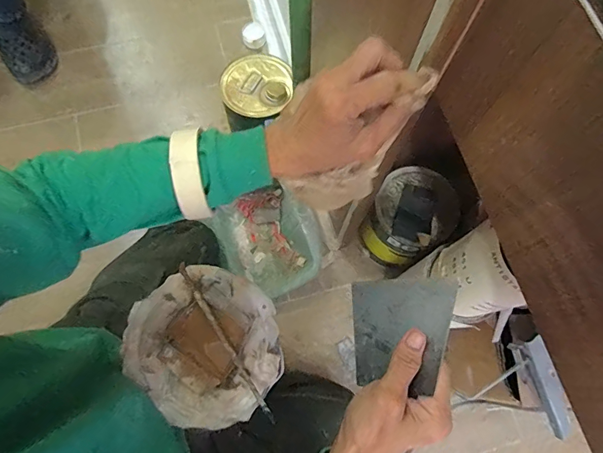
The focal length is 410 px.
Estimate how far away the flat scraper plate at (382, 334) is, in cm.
36.7
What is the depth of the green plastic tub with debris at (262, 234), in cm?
91.6
